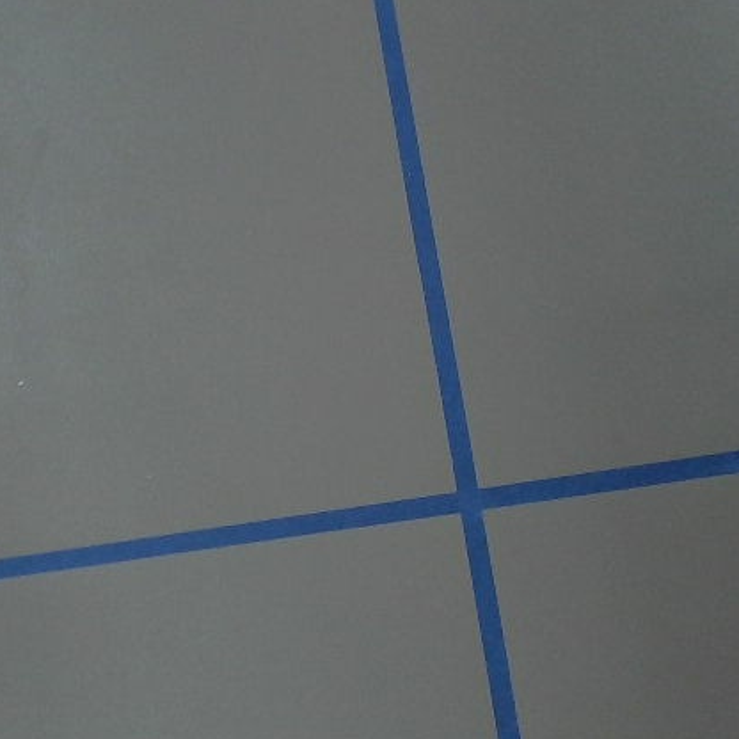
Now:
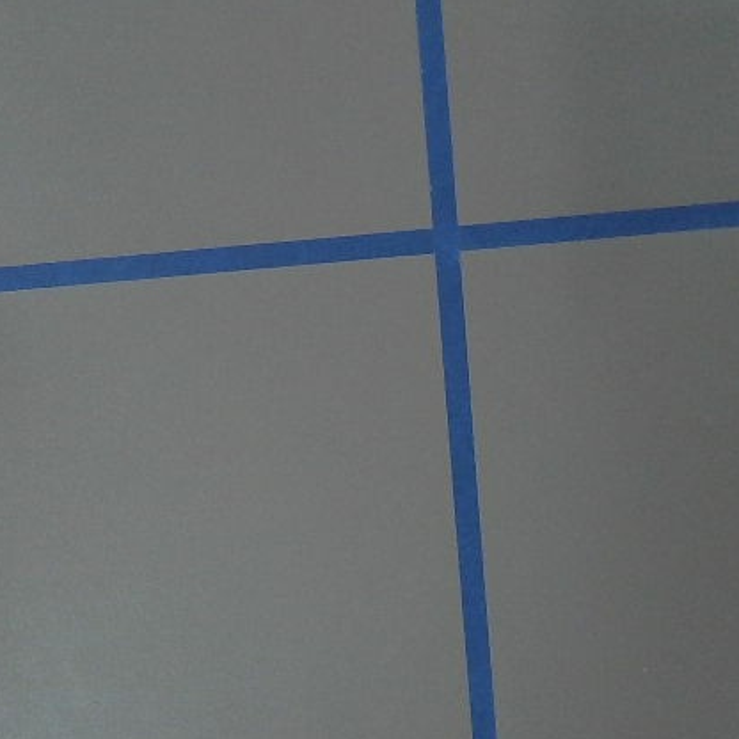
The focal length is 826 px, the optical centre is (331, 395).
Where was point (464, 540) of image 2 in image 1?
out of view
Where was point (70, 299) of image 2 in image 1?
[162, 567]
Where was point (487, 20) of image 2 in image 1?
[487, 321]
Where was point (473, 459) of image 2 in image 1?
[512, 694]
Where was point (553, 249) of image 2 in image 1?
[563, 504]
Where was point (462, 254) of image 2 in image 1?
[484, 512]
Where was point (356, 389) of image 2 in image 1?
[402, 634]
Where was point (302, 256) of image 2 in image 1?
[350, 521]
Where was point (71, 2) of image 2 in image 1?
[160, 334]
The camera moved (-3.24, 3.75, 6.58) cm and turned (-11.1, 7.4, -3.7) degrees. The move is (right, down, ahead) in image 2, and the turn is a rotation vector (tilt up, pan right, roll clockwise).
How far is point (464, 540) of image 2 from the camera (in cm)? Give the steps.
In image 1: out of view, so can't triangulate
Depth: about 33.8 cm
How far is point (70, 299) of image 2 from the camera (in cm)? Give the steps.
In image 1: (162, 567)
Lens distortion: small
Without the rotation = (162, 567) rotated by (11.1, -7.4, 3.7) degrees = (46, 393)
Parallax in y = 393 - 299 = 94 px
Pixels from centre = 393 - 395 = -2 px
Depth = (focal length * move down - pixels from centre * move ahead) / parallax = (826 * 3.75 - (-2) * 6.58) / 94 = (3097.5 - (-13.16)) / 94 = 3110.66 / 94 = 33.1 cm
